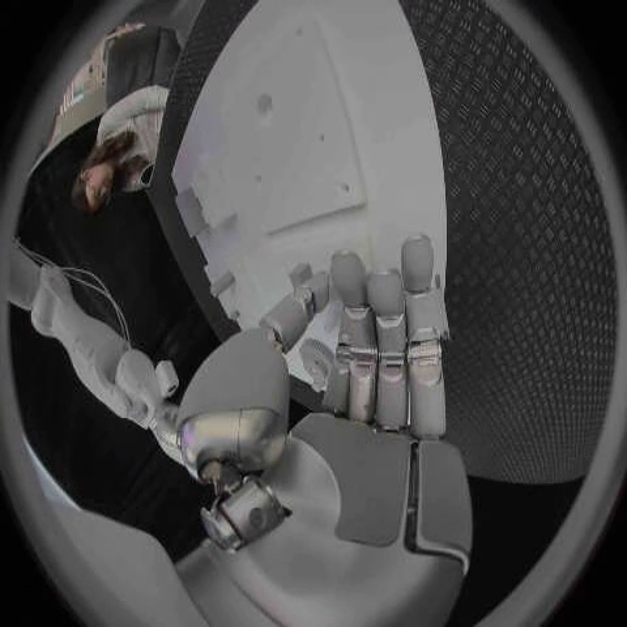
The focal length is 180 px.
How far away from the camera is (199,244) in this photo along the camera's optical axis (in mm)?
283

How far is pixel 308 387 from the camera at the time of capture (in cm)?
32.4

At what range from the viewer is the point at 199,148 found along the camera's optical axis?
14.9 cm

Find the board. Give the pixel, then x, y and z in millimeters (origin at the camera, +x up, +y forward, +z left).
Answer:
[302, 145], at (92, 98, 10)

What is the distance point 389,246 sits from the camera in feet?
0.366

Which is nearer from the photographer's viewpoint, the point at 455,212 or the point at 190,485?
the point at 455,212

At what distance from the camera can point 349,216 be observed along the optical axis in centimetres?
11.6

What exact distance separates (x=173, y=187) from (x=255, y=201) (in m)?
0.267

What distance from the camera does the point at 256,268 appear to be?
0.670 ft

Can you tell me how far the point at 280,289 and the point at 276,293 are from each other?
0.012m

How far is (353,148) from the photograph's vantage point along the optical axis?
86 millimetres

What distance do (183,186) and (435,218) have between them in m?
0.335

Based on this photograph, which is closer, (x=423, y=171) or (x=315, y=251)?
(x=423, y=171)

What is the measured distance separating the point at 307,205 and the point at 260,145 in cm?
6.0

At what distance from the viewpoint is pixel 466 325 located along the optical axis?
0.108 m

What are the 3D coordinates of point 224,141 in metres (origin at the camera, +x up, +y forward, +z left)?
(0.139, 0.128, 0.093)

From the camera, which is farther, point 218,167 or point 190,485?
point 190,485

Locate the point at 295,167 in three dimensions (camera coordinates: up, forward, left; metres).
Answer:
(0.085, 0.109, 0.016)
